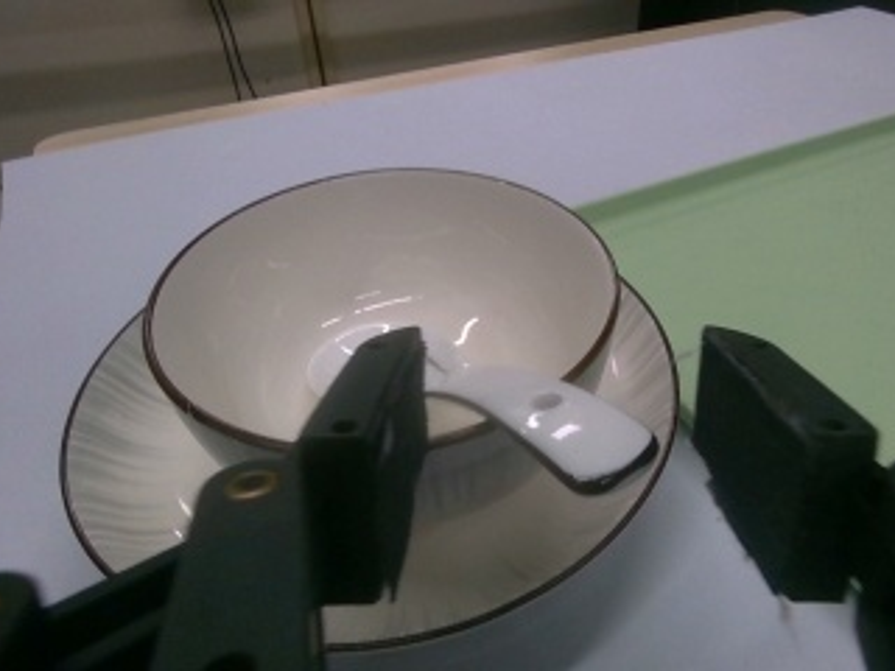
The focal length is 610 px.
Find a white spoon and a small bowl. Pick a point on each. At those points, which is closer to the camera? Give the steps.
White spoon: pixel (591, 443), depth ≈ 9.9 cm
Small bowl: pixel (440, 250), depth ≈ 20.4 cm
Comparison: 9.9 < 20.4
Answer: white spoon
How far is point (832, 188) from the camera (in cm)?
33.9
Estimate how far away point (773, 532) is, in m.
0.078
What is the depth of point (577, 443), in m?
0.100
